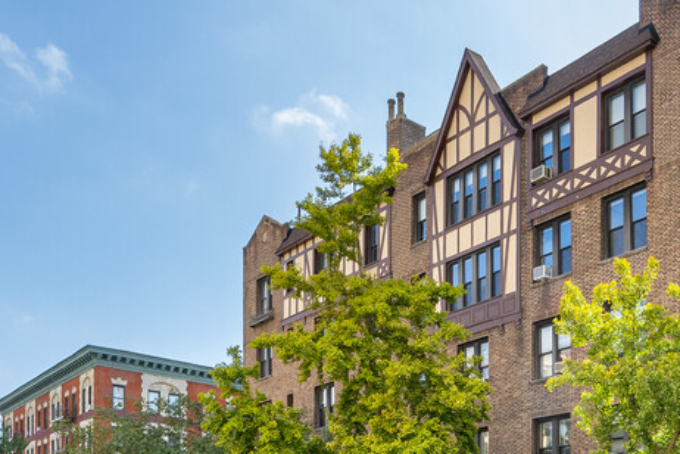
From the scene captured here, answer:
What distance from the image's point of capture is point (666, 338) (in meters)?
20.5

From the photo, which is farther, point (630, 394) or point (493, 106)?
point (493, 106)

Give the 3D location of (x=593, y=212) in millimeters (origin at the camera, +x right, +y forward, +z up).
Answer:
(7794, 32072, 437)

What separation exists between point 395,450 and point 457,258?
11891 millimetres

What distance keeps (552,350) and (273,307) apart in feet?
67.7

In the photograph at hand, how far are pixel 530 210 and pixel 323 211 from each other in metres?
7.90

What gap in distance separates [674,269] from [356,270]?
706 inches

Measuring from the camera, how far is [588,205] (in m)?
32.4

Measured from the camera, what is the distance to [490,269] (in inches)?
1423

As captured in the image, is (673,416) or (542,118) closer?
(673,416)

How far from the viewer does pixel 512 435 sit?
33.6m

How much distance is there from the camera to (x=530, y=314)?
33862 mm

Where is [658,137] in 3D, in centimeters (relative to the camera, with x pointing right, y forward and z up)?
(919, 3010, 258)

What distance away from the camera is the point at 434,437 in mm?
27609

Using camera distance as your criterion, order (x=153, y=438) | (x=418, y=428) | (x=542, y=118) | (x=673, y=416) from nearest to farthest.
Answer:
(x=673, y=416)
(x=418, y=428)
(x=542, y=118)
(x=153, y=438)

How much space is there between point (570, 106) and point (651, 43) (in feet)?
12.7

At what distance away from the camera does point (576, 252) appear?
32501mm

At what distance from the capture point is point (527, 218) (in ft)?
114

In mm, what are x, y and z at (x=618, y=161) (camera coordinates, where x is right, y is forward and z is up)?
(8393, 31460, 1978)

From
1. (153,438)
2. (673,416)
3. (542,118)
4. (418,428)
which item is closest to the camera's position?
(673,416)

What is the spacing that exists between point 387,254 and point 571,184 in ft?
36.4

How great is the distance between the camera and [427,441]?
27.4m

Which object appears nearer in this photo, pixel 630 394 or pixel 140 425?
pixel 630 394
